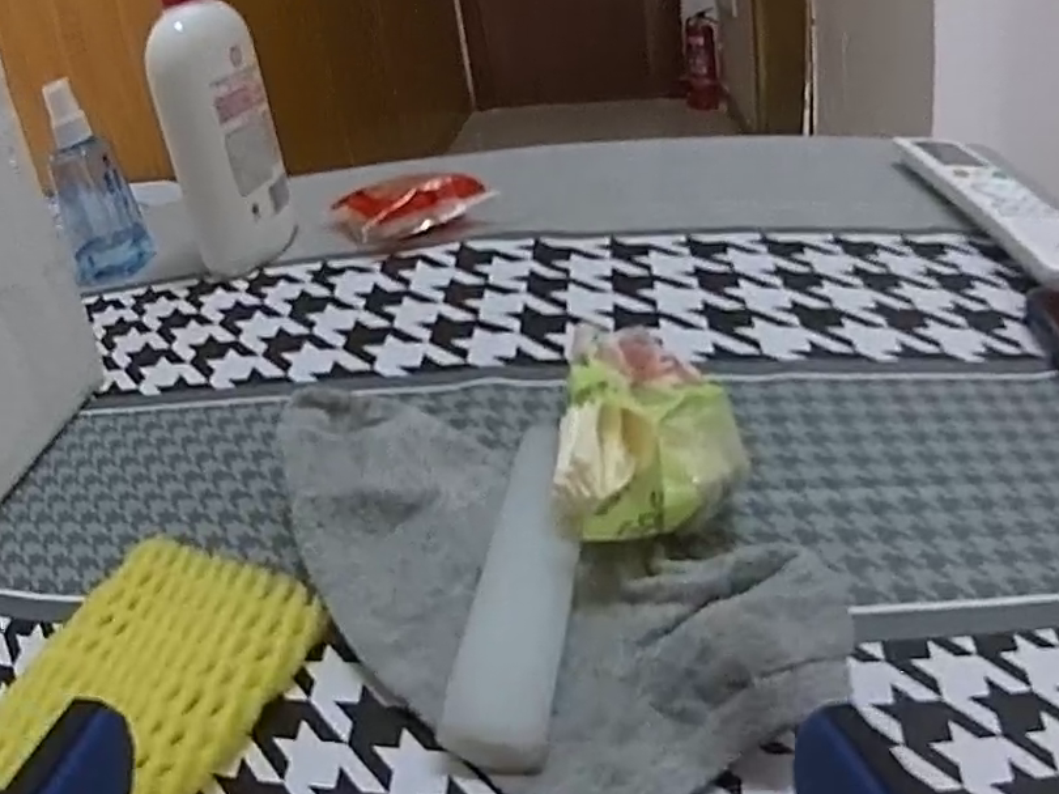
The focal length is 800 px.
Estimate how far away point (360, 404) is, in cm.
24.9
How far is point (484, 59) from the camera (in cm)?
346.7
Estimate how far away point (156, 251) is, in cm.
46.4
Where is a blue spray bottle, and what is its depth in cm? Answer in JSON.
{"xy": [90, 200], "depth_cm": 41.8}
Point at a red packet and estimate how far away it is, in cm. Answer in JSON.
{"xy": [407, 200], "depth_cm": 37.8}
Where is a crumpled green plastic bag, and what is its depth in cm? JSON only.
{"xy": [645, 451], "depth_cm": 18.5}
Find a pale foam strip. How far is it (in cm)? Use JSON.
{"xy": [513, 606], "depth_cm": 17.8}
